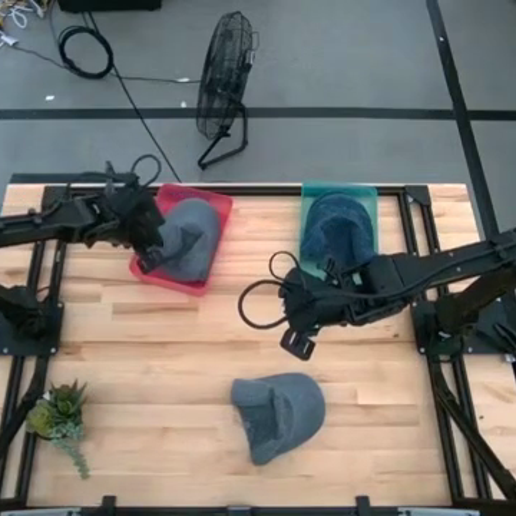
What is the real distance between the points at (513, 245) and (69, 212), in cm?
69.4
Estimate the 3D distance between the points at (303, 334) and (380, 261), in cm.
19.0
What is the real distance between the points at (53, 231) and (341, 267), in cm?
49.6
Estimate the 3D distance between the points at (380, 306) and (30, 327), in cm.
69.6
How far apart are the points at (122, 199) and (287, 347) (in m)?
0.399
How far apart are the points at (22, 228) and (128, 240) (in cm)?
23.3
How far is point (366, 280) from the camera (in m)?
0.625
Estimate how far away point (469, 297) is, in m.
0.838
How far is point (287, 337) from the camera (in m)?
0.732
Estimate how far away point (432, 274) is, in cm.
61.4
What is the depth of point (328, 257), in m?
0.780
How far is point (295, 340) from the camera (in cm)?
72.9
